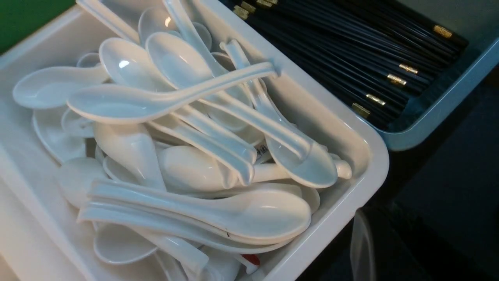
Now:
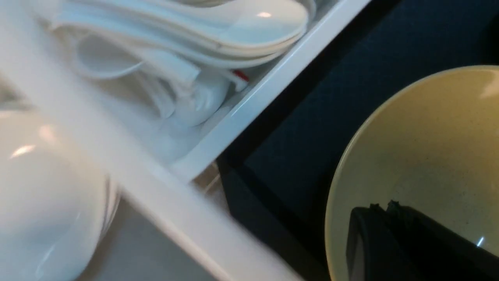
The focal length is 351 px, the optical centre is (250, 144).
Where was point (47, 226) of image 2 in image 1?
out of view
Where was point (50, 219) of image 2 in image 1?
out of view
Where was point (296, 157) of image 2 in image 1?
out of view
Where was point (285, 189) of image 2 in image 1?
out of view
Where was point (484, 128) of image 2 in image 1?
out of view
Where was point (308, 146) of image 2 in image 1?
out of view
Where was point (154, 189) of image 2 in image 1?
out of view
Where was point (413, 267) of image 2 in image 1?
on the gripper
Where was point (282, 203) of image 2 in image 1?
out of view
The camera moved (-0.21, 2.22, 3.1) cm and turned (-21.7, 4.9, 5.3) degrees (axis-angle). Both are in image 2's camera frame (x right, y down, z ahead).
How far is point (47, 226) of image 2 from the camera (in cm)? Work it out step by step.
Same point in image 1: out of view, so can't triangulate
Depth ≈ 27.2 cm
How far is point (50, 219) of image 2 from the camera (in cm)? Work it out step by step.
Same point in image 1: out of view, so can't triangulate
Depth ≈ 27.0 cm
